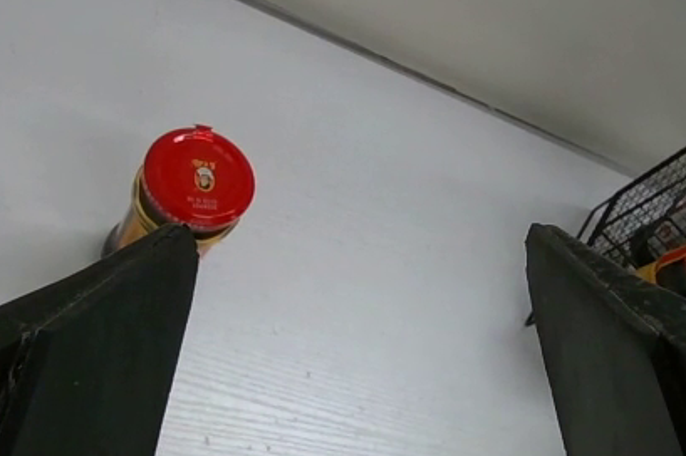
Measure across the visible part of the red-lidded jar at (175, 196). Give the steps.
Actual size: about 6.0 cm
Endpoints: (136, 180), (236, 222)
Size in pixels = sqrt((236 - 136)^2 + (222 - 180)^2) = 108 px
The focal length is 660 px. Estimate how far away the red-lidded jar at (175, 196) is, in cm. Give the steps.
Distance = focal length * actual size / size in pixels = 660 * 6.0 / 108 = 36.7 cm
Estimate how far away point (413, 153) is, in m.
0.680
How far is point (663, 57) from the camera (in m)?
0.750
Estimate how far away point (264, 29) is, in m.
0.661
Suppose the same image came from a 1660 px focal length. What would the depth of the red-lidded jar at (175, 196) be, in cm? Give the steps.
Distance = focal length * actual size / size in pixels = 1660 * 6.0 / 108 = 92.2 cm
